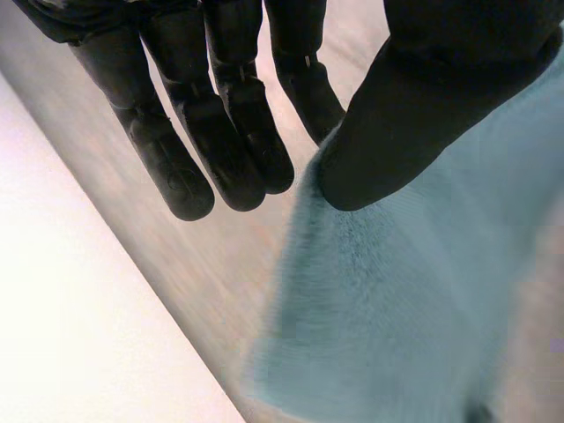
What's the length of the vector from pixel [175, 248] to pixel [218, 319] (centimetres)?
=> Around 15.8 cm.
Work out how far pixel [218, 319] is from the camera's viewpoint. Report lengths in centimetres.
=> Around 59.3 cm.
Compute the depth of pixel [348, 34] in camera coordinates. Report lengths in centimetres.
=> Around 64.9 cm.
